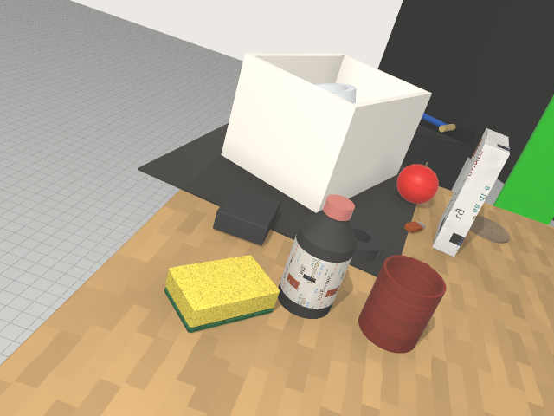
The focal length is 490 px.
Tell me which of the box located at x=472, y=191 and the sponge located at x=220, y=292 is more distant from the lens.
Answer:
The box.
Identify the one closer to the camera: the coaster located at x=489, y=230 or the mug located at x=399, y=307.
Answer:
The mug.
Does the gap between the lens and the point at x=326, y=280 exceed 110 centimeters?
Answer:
No.
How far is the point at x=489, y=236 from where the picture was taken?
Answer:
About 82.4 centimeters.
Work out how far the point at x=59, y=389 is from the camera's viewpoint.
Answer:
About 38.2 centimeters.
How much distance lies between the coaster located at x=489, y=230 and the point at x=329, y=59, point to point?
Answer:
About 42.7 centimeters.
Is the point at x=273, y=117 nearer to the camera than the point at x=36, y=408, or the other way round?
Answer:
The point at x=36, y=408.
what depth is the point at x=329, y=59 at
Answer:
About 91.3 centimeters.
